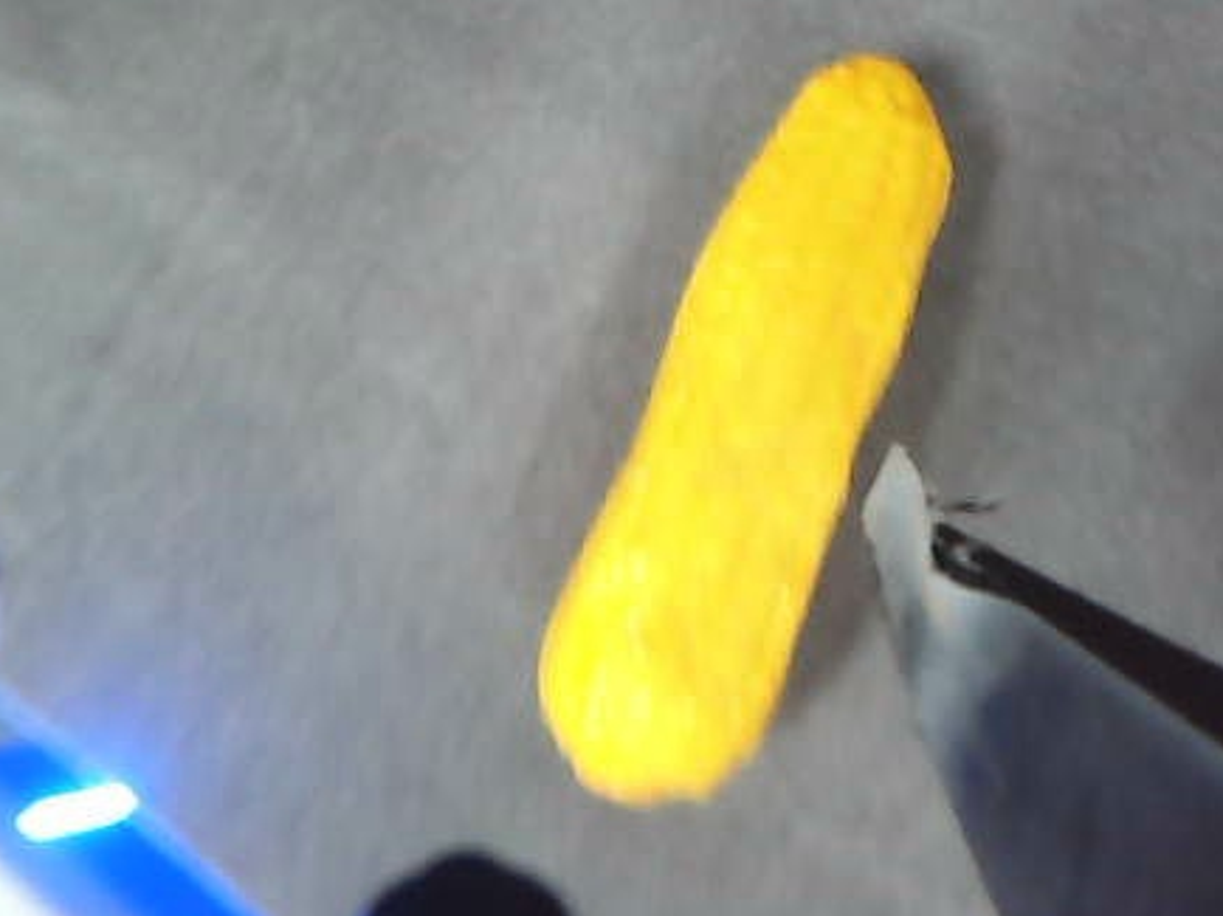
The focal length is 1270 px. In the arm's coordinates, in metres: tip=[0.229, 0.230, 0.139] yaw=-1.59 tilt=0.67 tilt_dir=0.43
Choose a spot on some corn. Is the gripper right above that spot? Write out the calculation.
Corn: at (753, 424)
Spot straight below the gripper: (613, 551)
Gap right in the picture: about 0.024 m
Gap up in the picture: about 0.021 m
Picture right, in the arm's axes = (cos(yaw), sin(yaw)) = (cos(-1.59), sin(-1.59)) = (-0.019, -1.000)
Picture up, in the arm's axes = (-sin(yaw), cos(yaw)) = (1.000, -0.019)
Move = gap right * picture right + gap up * picture up = 0.024 * (-0.019, -1.000) + 0.021 * (1.000, -0.019) = (0.021, -0.024) m
Goal = tip + move = (0.229, 0.230) + (0.021, -0.024) = (0.250, 0.206) m
Distance to move = sqrt(0.021^2 + (-0.024)^2) = 0.032 m
Lined up (within 0.02 m)? 0.032 >= 0.02, so no
